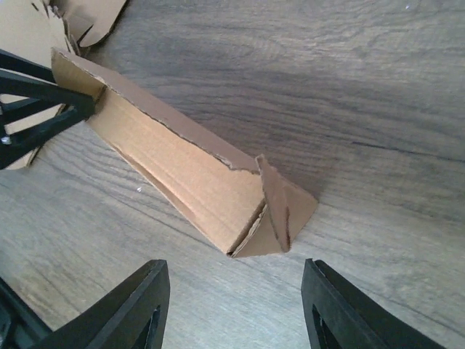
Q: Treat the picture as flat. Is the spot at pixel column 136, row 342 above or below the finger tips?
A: Below
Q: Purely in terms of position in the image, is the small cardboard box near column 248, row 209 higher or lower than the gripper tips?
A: Higher
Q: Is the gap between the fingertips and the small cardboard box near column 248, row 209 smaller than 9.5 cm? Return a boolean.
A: True
